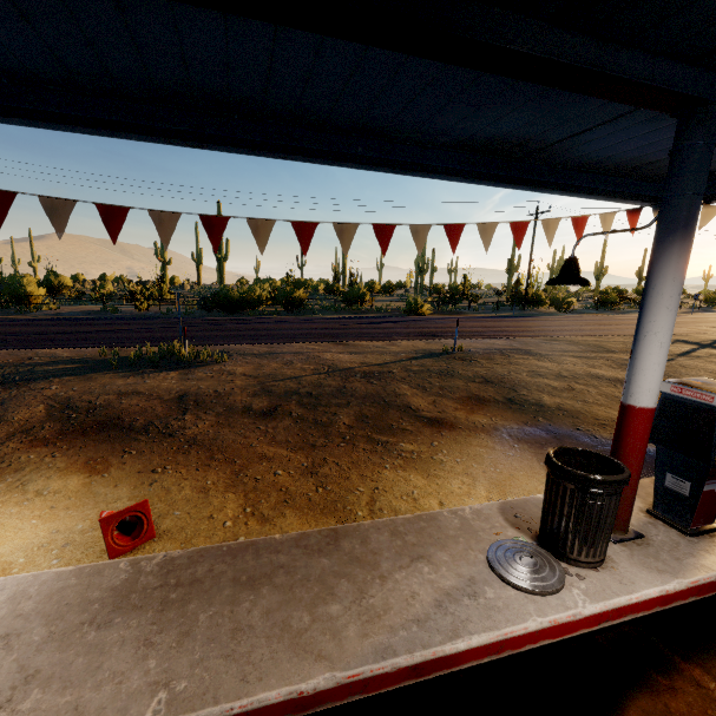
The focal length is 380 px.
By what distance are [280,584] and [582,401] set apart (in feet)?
25.9

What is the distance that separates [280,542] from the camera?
351cm

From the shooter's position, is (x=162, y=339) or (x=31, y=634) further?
(x=162, y=339)

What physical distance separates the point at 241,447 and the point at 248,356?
223 inches

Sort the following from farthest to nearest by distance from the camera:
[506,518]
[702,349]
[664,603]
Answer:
[702,349]
[506,518]
[664,603]

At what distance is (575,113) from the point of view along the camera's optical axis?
12.4 feet

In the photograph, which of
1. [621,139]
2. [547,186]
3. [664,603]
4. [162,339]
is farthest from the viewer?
[162,339]

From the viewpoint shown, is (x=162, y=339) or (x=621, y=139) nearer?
(x=621, y=139)

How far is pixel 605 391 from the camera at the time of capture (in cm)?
929

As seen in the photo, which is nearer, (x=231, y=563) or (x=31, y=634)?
(x=31, y=634)

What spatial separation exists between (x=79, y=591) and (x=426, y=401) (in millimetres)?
6307

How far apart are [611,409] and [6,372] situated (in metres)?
13.6

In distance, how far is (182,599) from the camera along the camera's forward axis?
2.83 metres

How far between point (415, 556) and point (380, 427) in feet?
10.8

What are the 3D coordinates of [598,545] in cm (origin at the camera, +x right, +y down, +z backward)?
(211, 165, -330)

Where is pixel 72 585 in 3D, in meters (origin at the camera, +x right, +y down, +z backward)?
(-2.25, 1.80, -2.91)

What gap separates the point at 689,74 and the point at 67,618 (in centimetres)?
604

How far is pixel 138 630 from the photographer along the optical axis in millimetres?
2564

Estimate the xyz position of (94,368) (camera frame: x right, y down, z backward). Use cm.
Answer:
(-659, 28, -935)

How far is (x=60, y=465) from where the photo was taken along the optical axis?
191 inches

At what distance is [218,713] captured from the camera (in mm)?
2108

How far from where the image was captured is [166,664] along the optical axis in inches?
92.3

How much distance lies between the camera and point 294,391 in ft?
26.8
